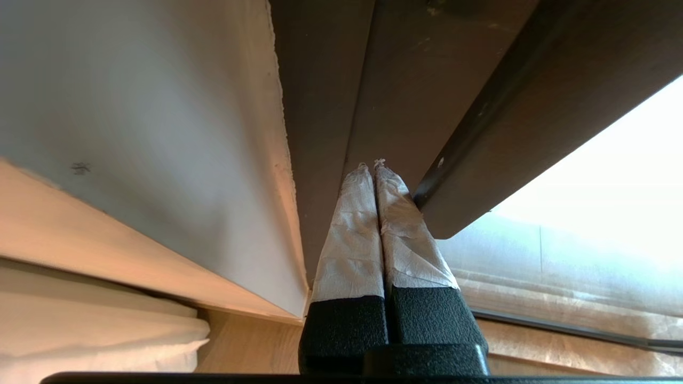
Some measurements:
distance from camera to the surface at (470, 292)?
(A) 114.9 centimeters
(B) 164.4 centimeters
A
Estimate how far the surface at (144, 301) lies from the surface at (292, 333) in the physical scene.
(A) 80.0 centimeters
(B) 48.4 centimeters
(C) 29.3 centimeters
B
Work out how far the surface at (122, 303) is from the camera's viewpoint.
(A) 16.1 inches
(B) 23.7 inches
B
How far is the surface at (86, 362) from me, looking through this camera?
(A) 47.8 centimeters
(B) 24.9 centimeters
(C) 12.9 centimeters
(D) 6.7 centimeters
A
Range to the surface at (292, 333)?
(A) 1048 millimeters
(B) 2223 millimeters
A
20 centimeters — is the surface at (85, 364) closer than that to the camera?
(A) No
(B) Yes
A
